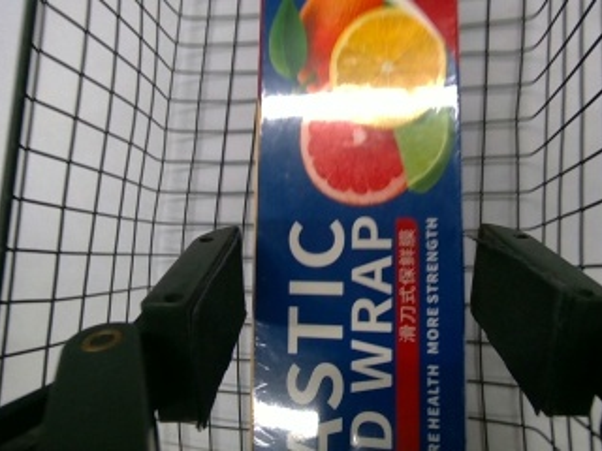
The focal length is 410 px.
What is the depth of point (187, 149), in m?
0.175
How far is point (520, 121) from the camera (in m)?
0.146
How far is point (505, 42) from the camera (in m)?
0.149
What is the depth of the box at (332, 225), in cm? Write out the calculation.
Real size: about 4.7 cm
Opposite edges: (258, 225), (459, 225)
Size in pixels = 459 - 258 = 201 px
Depth = focal length * real size / size in pixels = 410 * 4.7 / 201 = 9.6 cm
